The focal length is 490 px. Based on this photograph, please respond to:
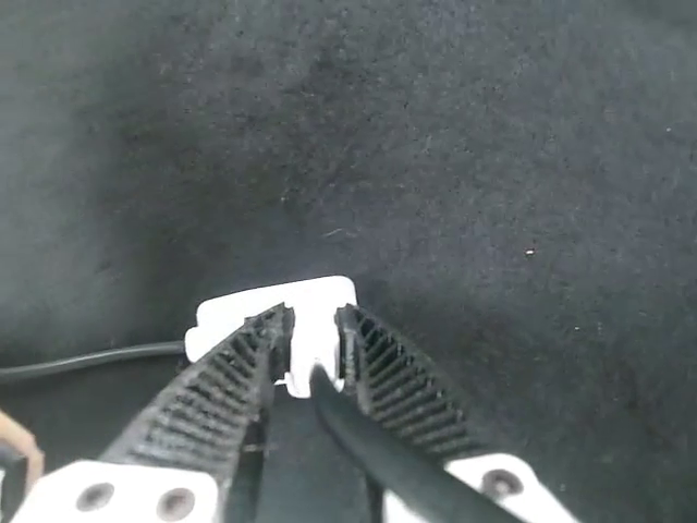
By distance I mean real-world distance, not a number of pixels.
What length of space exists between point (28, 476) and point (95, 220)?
9.1 cm

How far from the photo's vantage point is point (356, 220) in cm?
16.7

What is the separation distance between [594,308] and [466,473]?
102 millimetres

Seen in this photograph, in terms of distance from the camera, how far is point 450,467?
7.8 centimetres

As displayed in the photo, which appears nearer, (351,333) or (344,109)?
(351,333)

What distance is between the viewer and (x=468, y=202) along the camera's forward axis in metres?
0.163

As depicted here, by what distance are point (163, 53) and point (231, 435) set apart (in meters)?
0.144

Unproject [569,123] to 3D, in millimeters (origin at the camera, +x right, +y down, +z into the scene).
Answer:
(73, -42, 161)

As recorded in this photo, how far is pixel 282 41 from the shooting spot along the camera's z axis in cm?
17.2

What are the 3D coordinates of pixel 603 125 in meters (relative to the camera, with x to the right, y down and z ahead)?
(0.084, -0.041, 0.159)

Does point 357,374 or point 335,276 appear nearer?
point 357,374

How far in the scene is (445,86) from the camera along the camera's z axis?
6.51 inches

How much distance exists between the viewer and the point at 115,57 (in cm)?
17.9

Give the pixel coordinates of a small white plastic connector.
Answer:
(327, 292)

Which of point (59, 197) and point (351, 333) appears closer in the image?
point (351, 333)

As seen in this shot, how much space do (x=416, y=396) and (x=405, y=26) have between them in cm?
12.6

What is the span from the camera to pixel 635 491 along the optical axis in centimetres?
15.4

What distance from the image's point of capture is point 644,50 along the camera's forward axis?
159 millimetres
